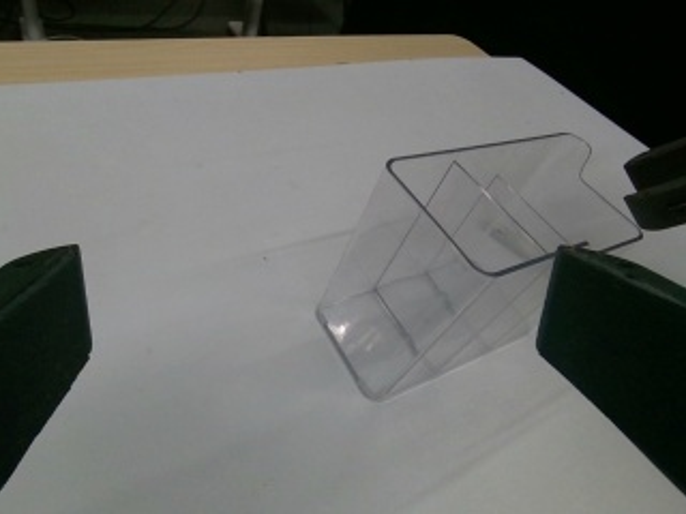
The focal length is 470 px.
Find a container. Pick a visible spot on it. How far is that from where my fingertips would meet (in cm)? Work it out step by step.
Where the fingertips would meet: at (325, 283), depth: about 11.2 cm
Container: at (431, 298), depth: about 17.5 cm
Ahead = object depth - fingertip depth = 17.5 - 11.2 = 6.3 cm
Right of the fingertips: about 4.6 cm
Down from the fingertips: about 0.9 cm
Total distance = sqrt(ahead^2 + right^2 + down^2) = sqrt(6.3^2 + 4.6^2 + 0.9^2) = 7.9 cm
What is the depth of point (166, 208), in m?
0.278
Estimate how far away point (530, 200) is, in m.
0.240
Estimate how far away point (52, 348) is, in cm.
7.9
